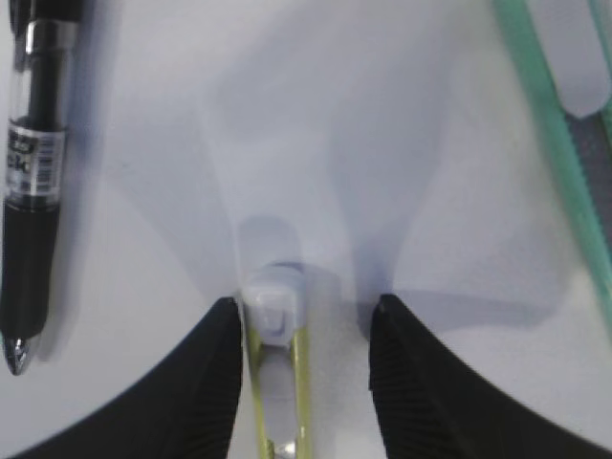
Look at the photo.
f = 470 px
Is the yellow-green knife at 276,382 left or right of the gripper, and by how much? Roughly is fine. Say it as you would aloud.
left seven millimetres
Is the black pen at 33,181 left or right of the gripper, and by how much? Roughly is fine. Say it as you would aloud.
left sixty millimetres
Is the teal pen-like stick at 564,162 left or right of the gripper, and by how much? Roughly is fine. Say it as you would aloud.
right fifty-three millimetres
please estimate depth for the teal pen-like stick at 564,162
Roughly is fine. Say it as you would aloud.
ninety-six millimetres
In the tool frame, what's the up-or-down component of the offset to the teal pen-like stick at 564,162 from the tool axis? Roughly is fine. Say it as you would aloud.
up forty-three millimetres
